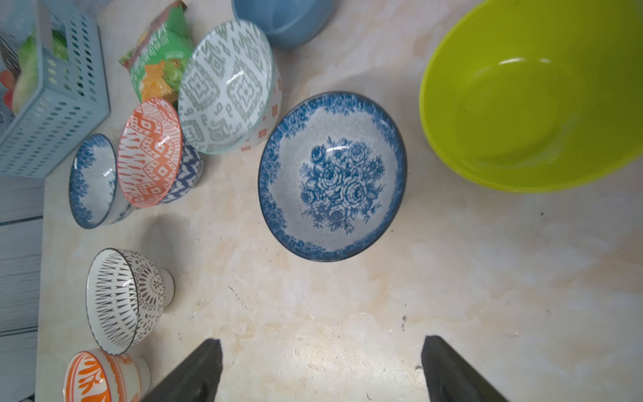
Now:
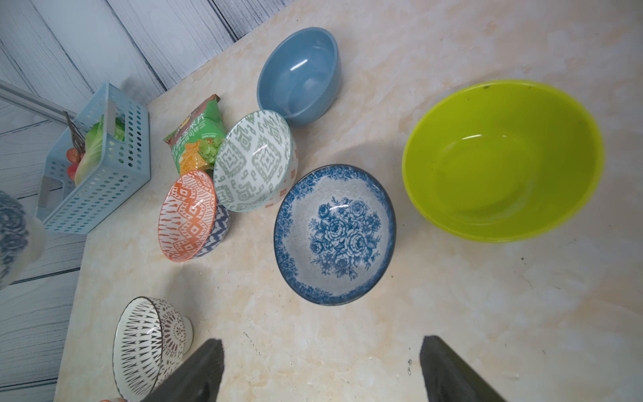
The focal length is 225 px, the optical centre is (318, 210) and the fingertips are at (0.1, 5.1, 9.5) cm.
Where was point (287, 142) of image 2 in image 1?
[269, 69]
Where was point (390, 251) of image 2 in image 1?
[397, 202]
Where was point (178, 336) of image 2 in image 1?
[156, 289]
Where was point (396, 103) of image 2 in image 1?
[412, 17]
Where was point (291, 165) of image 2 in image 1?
[272, 99]
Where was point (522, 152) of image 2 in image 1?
[568, 84]
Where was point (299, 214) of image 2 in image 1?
[289, 157]
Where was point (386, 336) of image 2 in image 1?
[381, 292]
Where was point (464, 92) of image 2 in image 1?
out of view
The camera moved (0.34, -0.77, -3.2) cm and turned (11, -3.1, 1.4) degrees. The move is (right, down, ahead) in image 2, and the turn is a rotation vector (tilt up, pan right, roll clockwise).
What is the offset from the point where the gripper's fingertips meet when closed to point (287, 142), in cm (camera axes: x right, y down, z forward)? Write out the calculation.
In image 1: (269, 69)
Lens distortion: small, but non-square pixels can throw off triangulation
Estimated depth ≈ 27.7 cm
Right of the camera ≈ -3.8 cm
Down from the camera ≈ -7.8 cm
From the fingertips = (right, down, depth) − fingertips = (-3.8, -7.8, 27.7) − (0.1, 5.1, 9.5) = (-3.9, -12.9, 18.2) cm
Between the fingers? no
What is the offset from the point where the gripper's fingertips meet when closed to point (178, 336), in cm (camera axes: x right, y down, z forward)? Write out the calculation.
In image 1: (156, 289)
Lens distortion: small
Without the rotation = (156, 289) rotated by (-11, 3.1, -1.4) degrees = (163, 342)
Shift in x = 163 − 178 = -15 px
Pixels from centre = 163 − 318 = -155 px
Depth = (focal length × move right − pixels from centre × move ahead) / shift = (225 × 0.34 − (-155) × (-3.2)) / (-15) = (76.5 − 496) / (-15) = -419.5 / (-15) = 28.0 cm
Right of the camera ≈ -17.5 cm
Down from the camera ≈ 14.6 cm
From the fingertips = (right, down, depth) − fingertips = (-17.5, 14.6, 28.0) − (0.1, 5.1, 9.5) = (-17.6, 9.5, 18.5) cm
Between the fingers? no
